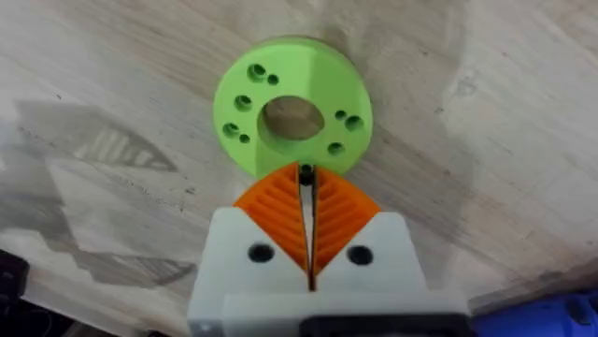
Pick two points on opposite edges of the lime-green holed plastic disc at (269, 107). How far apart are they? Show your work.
Actual span ≈ 8.7 cm
Endpoints: (214, 110), (370, 102)
Span in pixels = sqrt((370 - 214)^2 + (110 - 102)^2) = 156 px
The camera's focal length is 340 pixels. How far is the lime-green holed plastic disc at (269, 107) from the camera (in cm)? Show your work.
Depth = focal length * actual span / span in pixels = 340 * 8.7 / 156 = 19.0 cm
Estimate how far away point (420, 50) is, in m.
0.178
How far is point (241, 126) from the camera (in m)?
0.196
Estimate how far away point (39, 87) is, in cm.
21.1
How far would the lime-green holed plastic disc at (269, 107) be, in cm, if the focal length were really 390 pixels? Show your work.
Depth = focal length * actual span / span in pixels = 390 * 8.7 / 156 = 21.7 cm
